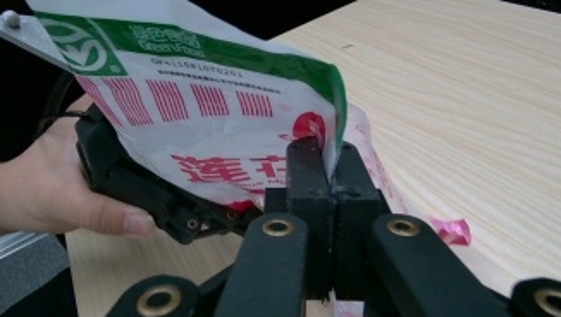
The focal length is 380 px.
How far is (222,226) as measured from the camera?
20.8cm

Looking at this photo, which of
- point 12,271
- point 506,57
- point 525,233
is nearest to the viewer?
point 525,233

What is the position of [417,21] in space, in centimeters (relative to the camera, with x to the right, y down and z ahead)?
(18.8, -18.8, 50.4)

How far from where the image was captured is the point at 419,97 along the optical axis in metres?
0.38

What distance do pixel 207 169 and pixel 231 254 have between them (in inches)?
6.06

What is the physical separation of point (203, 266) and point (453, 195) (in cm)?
19.6

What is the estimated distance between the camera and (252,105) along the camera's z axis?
110 mm

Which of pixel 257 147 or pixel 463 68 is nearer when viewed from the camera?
pixel 257 147

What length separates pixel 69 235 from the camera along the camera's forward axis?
33.6cm

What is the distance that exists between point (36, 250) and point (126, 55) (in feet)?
4.54

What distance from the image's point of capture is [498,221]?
0.26 m

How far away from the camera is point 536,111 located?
33.4 cm

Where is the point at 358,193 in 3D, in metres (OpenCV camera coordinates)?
(0.017, 0.007, 0.080)

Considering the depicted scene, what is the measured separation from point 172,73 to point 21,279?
1342 millimetres

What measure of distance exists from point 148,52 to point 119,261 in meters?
0.24

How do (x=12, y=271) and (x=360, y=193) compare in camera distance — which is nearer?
(x=360, y=193)

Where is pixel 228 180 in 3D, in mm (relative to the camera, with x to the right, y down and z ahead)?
(-21, 9, 153)

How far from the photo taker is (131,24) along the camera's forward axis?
108 mm

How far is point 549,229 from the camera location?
0.820 feet

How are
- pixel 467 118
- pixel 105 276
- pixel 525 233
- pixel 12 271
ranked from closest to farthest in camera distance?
pixel 525 233 < pixel 105 276 < pixel 467 118 < pixel 12 271

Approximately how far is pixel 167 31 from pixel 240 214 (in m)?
0.11

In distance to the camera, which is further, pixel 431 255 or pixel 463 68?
pixel 463 68

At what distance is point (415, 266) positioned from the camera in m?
0.06
